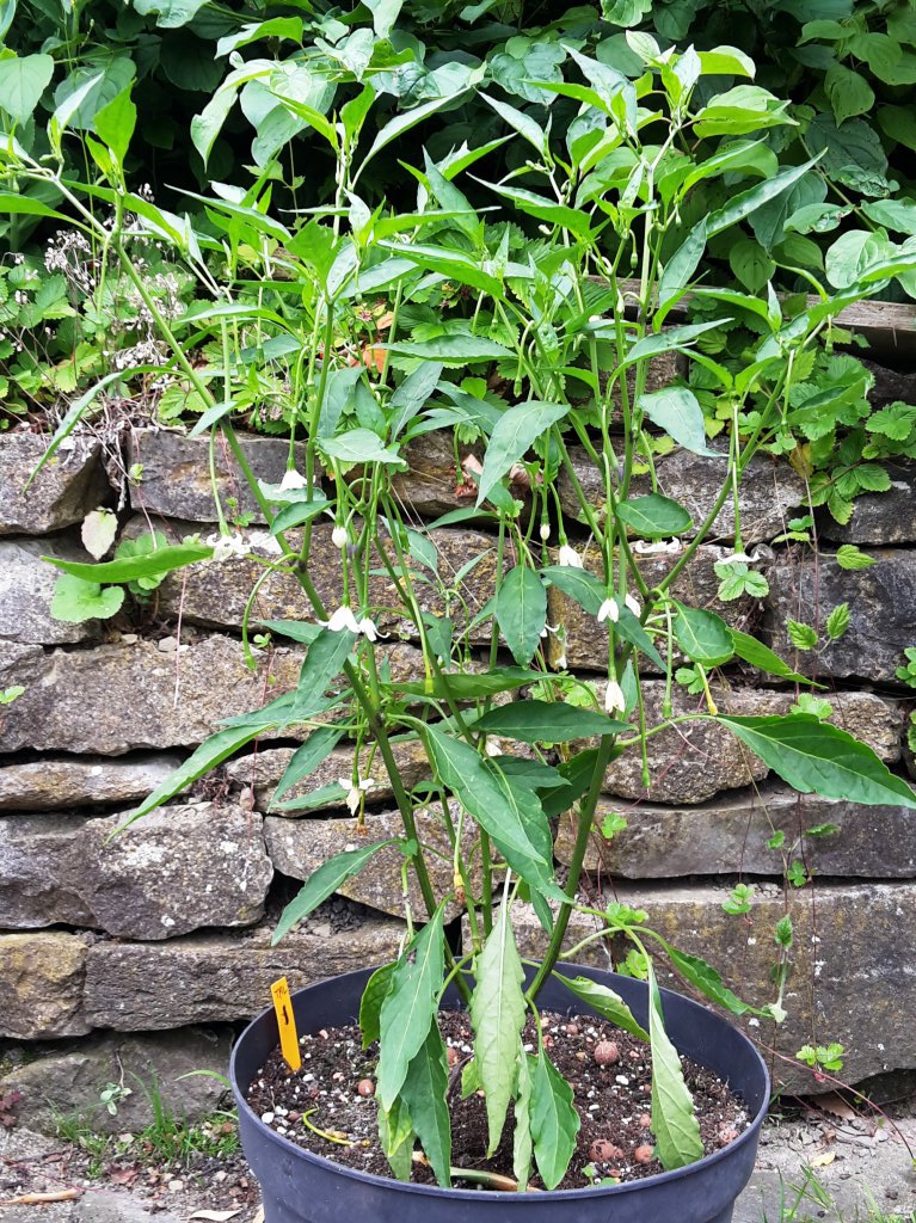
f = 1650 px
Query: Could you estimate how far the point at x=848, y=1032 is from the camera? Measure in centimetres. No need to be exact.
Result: Somewhere near 129 centimetres.
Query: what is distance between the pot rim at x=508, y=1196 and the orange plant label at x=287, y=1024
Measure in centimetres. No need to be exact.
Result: About 23 centimetres apart.
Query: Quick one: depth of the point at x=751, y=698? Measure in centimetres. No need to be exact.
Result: 129 centimetres, roughly.
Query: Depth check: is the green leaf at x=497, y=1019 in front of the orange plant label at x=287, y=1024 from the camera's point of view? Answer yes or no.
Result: Yes
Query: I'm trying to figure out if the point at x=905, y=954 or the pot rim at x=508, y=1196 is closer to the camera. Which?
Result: The pot rim at x=508, y=1196 is closer to the camera.
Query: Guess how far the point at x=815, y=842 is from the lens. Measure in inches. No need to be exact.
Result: 51 inches, roughly.
